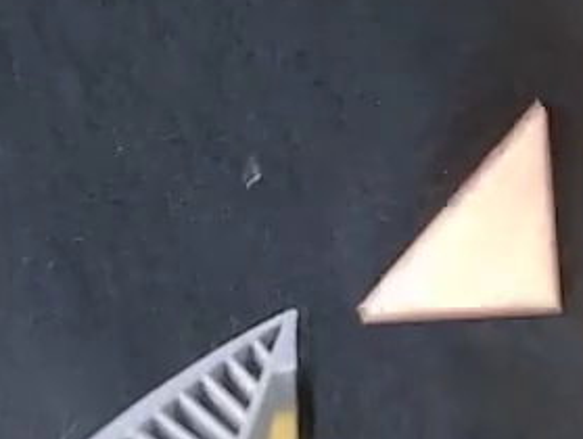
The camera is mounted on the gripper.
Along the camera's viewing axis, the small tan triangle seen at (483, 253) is 16.0 centimeters out.
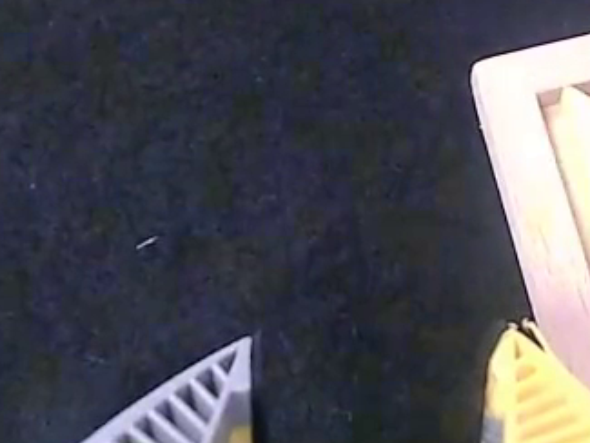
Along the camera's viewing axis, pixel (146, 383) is 15.5 centimeters out.
